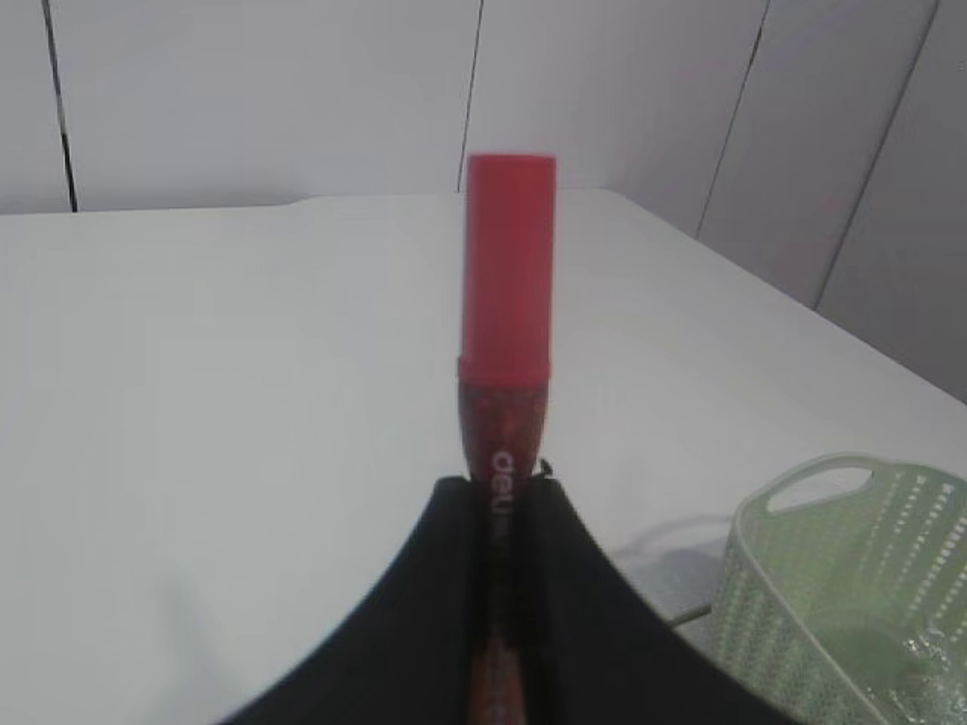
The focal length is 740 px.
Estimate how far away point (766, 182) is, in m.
1.064
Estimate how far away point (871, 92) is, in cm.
105.8
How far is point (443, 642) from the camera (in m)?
0.074
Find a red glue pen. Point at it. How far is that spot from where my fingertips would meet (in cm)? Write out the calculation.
Where the fingertips would meet: at (498, 532), depth ~ 12.0 cm
Red glue pen: at (505, 355), depth ~ 10.2 cm
Ahead = object depth - fingertip depth = 10.2 - 12.0 = -1.8 cm
Right of the fingertips ~ 0.1 cm
Down from the fingertips ~ -2.9 cm
Total distance = sqrt(ahead**2 + right**2 + down**2) = sqrt((-1.8)**2 + 0.1**2 + (-2.9)**2) = 3.4 cm
